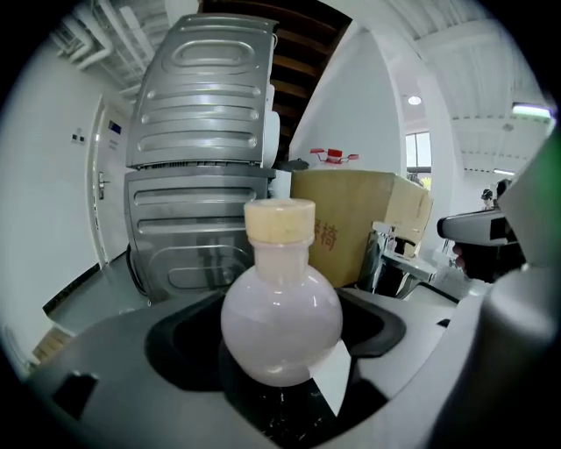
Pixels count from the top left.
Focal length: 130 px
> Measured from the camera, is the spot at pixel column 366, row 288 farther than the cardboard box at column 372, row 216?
No
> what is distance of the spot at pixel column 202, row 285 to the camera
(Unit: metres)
About 0.431 metres
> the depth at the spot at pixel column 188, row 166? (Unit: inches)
About 13.5 inches
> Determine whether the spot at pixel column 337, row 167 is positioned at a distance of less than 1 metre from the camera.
Yes
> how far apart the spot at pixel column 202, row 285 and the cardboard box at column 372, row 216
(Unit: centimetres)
About 60.3 centimetres
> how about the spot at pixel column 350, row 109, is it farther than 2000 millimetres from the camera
No
